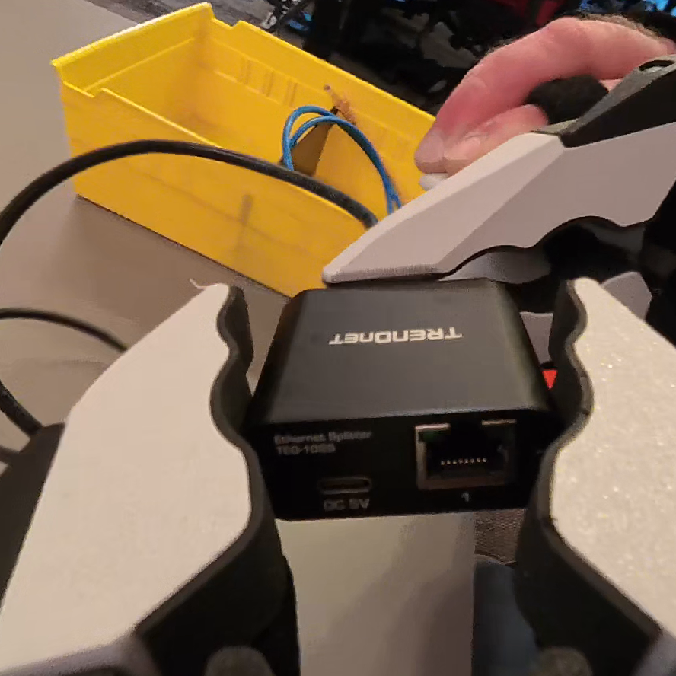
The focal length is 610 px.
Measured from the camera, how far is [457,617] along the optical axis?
34.6cm

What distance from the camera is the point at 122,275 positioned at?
0.452m

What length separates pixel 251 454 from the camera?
85 millimetres

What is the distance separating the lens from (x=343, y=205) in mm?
409

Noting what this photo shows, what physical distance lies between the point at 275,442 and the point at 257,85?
1.814 feet

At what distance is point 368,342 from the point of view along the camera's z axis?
4.58 inches

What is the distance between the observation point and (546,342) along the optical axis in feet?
0.554

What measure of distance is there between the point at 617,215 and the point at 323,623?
10.21 inches

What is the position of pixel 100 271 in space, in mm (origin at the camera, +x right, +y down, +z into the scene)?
(-163, -48, 447)

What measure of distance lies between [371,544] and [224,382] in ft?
0.950

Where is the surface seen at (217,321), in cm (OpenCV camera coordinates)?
(-2.1, -0.3, 11.3)

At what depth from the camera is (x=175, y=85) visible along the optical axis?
56.8cm

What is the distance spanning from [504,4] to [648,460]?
2.588 m

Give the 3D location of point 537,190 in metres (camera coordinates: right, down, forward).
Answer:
(0.049, -0.036, 0.144)

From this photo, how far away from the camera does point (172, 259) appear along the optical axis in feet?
1.571

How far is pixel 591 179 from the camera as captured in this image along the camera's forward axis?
148 millimetres
